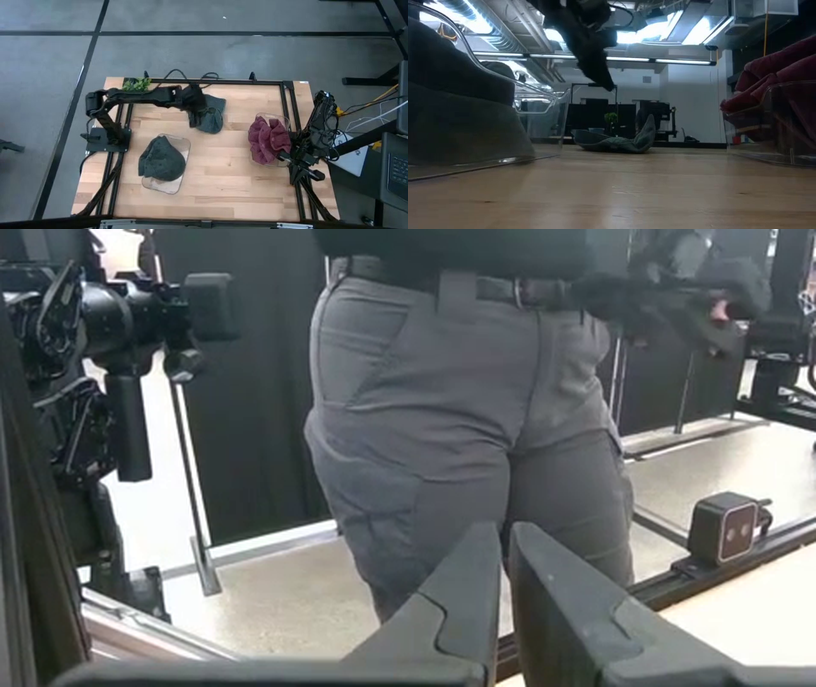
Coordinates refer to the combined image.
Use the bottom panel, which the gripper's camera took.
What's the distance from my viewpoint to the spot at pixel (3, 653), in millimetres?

Around 114 millimetres.

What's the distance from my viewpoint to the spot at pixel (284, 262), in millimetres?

Around 1247 millimetres.

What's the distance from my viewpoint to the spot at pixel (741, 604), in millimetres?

Around 380 millimetres.

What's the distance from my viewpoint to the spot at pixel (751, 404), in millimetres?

Around 871 millimetres.

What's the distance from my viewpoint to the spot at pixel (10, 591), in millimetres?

Around 123 millimetres.

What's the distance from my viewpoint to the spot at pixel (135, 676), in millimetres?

Around 36 millimetres.

